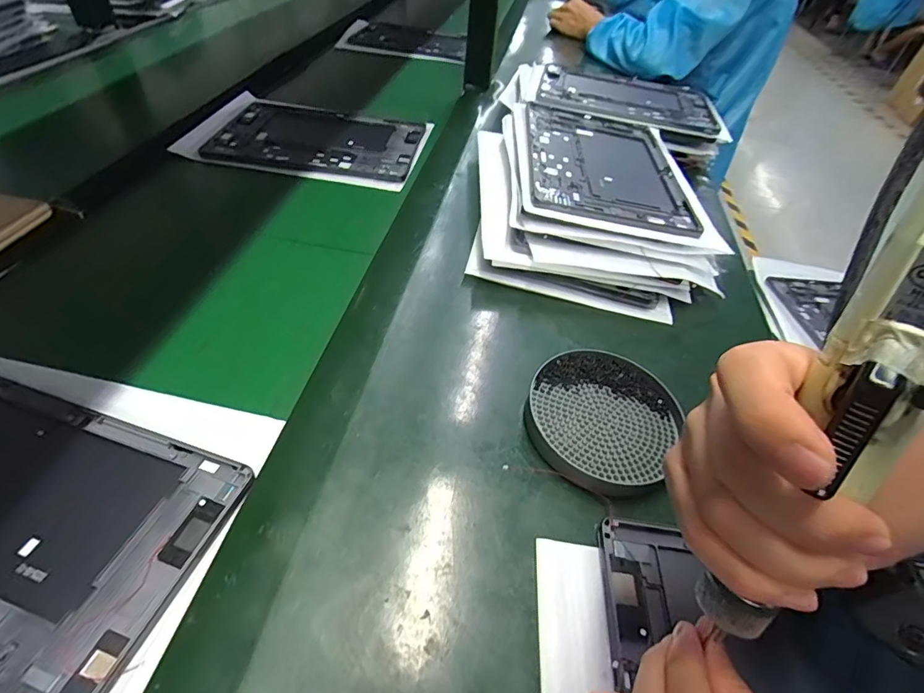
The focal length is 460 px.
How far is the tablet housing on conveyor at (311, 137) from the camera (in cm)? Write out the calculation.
Edges: (218, 130), (415, 153)
True size ~ 26.4 cm
Size in pixels = sqrt((415 - 218)**2 + (153 - 130)**2) = 198 px
Distance from the camera = focal length * true size / size in pixels = 460 * 26.4 / 198 = 61.3 cm
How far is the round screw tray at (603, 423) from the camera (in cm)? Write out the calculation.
Edges: (523, 420), (683, 420)
True size ~ 11.8 cm
Size in pixels = 683 - 523 = 160 px
Distance from the camera = focal length * true size / size in pixels = 460 * 11.8 / 160 = 33.9 cm
